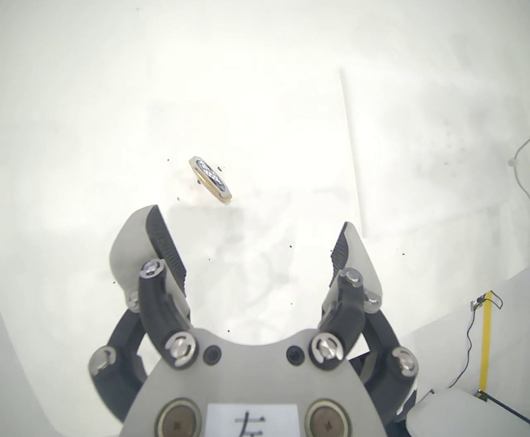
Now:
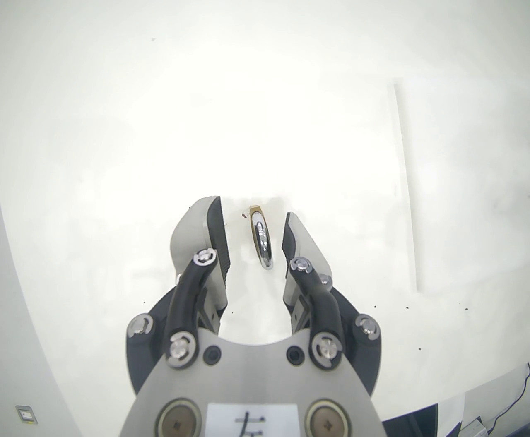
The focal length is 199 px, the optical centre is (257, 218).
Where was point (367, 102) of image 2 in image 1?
[320, 83]
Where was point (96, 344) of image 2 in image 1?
[68, 303]
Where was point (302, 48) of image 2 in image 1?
[270, 35]
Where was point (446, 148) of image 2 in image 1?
[379, 124]
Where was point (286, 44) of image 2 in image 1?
[257, 31]
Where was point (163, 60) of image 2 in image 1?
[150, 30]
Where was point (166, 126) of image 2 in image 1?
[151, 85]
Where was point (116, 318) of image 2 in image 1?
[92, 273]
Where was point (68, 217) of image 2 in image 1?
[44, 168]
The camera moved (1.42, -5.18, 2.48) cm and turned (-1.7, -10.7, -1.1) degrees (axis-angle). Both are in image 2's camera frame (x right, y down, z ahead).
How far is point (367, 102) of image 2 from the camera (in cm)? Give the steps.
Match in image 1: (320, 83)
Lens distortion: too large to triangulate
Depth by eye ≈ 16.4 cm
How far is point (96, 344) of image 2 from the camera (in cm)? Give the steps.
Match in image 1: (68, 303)
Lens distortion: too large to triangulate
Depth by eye ≈ 18.2 cm
